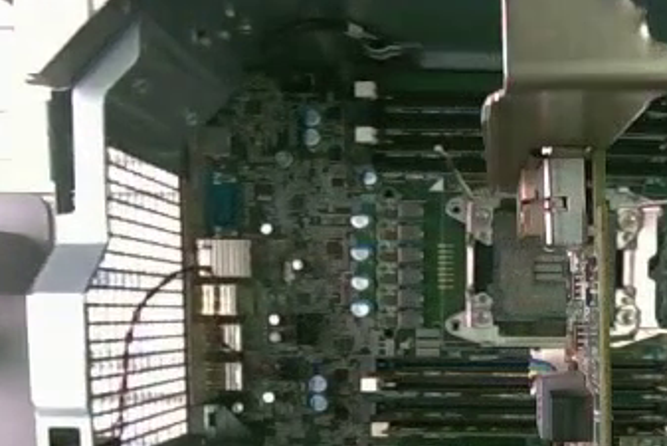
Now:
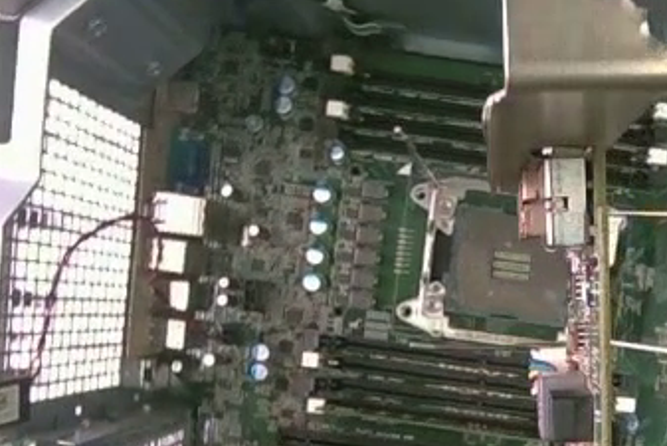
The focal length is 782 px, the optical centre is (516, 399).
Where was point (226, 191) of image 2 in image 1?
[266, 229]
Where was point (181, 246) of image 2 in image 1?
[230, 289]
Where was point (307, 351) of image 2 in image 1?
[365, 377]
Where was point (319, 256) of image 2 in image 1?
[364, 282]
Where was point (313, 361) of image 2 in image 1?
[372, 386]
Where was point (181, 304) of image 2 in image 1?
[235, 346]
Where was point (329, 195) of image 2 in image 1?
[367, 220]
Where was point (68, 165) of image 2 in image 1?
[123, 224]
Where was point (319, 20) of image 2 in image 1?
[335, 49]
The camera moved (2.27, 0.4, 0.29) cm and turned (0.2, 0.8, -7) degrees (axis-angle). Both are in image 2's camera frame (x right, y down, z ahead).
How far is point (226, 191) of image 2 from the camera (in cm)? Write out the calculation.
In image 1: (266, 229)
Lens distortion: small
Without the rotation = (266, 229) rotated by (-0.2, -0.8, 7) degrees = (277, 201)
Shift in x = 277 - 226 = 51 px
Pixels from centre = 277 - 516 = -239 px
Depth = (focal length * move right - pixels from centre * move ahead) / shift = (782 * 2.27 - (-239) * 0.29) / 51 = (1775.14 - (-69.31)) / 51 = 1844.45 / 51 = 36.2 cm
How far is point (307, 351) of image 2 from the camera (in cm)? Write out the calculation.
In image 1: (365, 377)
Lens distortion: small
Without the rotation = (365, 377) rotated by (-0.2, -0.8, 7) degrees = (357, 361)
Shift in x = 357 - 307 = 50 px
Pixels from centre = 357 - 516 = -159 px
Depth = (focal length * move right - pixels from centre * move ahead) / shift = (782 * 2.27 - (-159) * 0.29) / 50 = (1775.14 - (-46.11)) / 50 = 1821.25 / 50 = 36.4 cm
